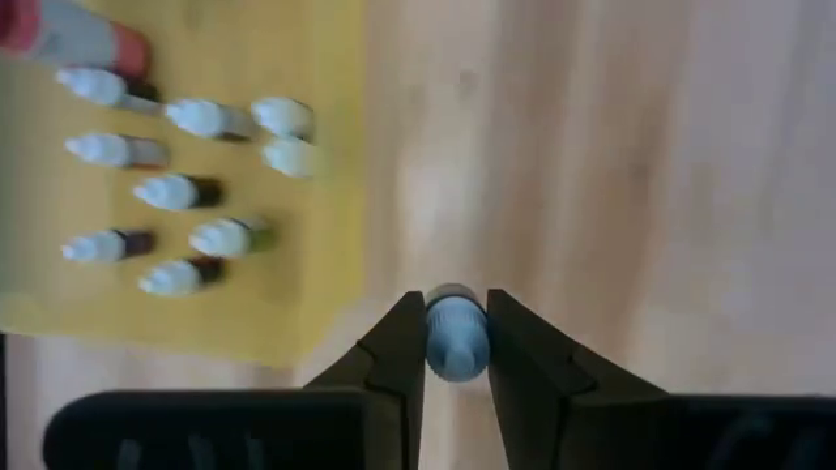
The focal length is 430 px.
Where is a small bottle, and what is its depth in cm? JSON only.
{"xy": [102, 149], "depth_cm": 21.6}
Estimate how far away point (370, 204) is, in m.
0.225
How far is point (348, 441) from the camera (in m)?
0.035
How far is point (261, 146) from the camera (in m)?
0.236
